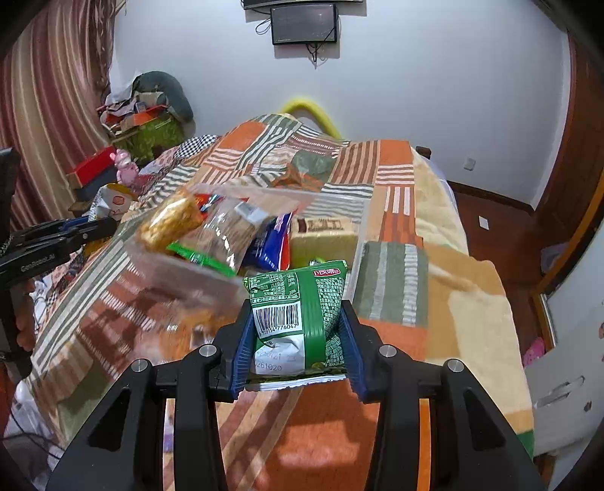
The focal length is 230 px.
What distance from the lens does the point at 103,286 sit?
280 millimetres

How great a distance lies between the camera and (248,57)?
1.141m

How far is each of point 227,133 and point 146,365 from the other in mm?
876

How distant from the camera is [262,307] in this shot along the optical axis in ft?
0.332

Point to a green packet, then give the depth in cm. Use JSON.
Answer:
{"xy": [298, 302], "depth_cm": 10.1}

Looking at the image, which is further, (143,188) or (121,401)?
(143,188)

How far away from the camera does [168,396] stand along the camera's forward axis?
2.37 inches

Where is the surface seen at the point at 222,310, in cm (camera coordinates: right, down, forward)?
(-7.5, 6.1, 22.6)

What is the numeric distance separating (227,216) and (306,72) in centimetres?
147.8

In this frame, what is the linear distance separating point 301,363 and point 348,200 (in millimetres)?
450

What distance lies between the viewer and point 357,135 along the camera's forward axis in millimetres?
1427

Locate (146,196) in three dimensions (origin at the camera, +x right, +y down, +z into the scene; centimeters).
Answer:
(-60.1, -22.2, 78.9)

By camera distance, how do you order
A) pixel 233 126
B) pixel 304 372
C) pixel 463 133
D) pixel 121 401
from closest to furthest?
1. pixel 121 401
2. pixel 304 372
3. pixel 463 133
4. pixel 233 126

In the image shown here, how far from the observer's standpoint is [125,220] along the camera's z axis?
448 millimetres

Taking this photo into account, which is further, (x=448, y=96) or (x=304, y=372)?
(x=448, y=96)

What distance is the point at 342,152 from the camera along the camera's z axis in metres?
0.647

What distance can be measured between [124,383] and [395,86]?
5.456ft

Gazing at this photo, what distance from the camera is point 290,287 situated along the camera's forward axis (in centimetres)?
10.5
